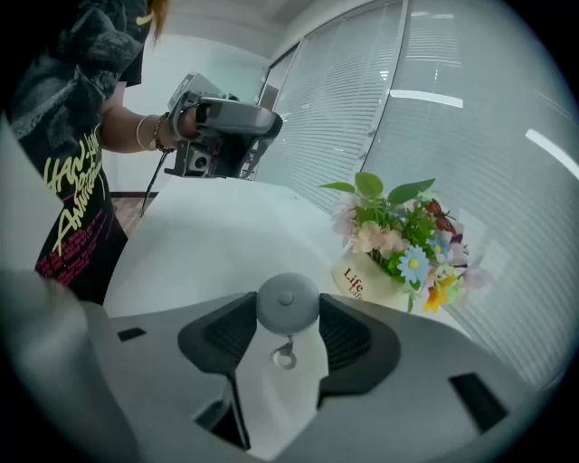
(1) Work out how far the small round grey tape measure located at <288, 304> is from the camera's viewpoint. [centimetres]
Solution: 8.7
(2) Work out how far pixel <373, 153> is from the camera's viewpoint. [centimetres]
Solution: 40.7
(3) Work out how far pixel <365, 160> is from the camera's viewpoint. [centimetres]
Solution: 43.2
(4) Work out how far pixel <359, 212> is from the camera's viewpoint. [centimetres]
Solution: 17.4
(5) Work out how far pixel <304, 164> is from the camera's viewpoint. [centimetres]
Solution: 71.3
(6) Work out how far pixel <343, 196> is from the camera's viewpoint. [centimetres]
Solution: 52.1
